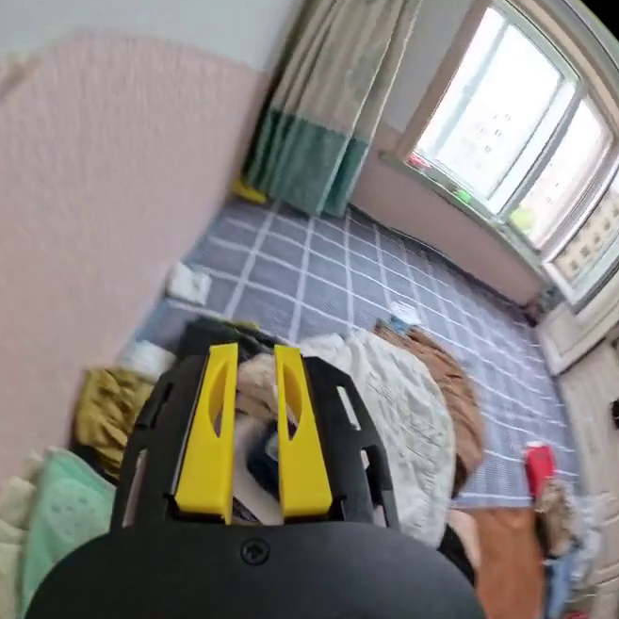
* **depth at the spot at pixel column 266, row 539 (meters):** 0.042
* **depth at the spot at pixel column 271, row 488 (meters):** 0.337
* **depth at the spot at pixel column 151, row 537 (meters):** 0.036
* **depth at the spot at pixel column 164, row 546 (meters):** 0.035
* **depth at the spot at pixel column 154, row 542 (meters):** 0.035
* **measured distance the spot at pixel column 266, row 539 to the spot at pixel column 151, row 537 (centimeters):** 2.6
